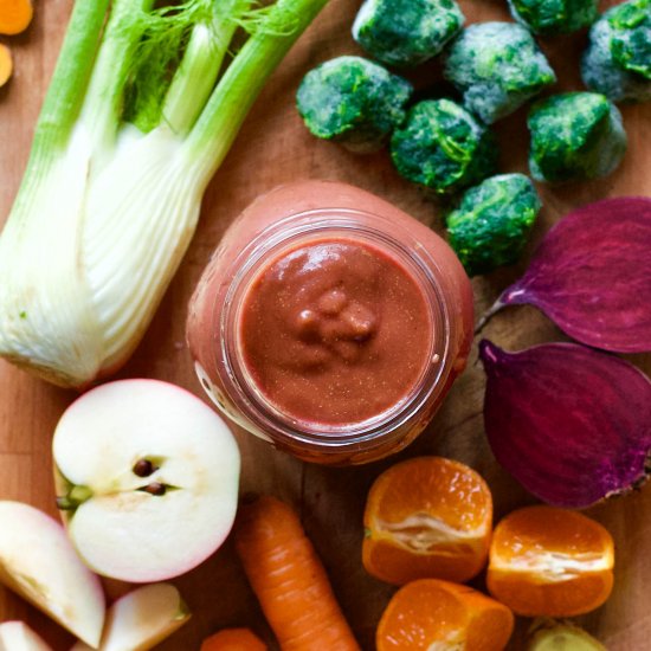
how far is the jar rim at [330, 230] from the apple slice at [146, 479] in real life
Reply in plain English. The jar rim at [330, 230] lies at a distance from the apple slice at [146, 479] of about 5 in.
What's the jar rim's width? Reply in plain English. The estimated width of the jar rim is 3 in.
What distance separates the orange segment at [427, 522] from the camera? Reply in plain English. The orange segment at [427, 522] has a depth from the camera of 21 in.
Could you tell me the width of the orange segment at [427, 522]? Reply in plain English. The real width of the orange segment at [427, 522] is roughly 2 in.
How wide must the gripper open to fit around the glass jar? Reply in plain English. The real width of the glass jar is roughly 3 in.
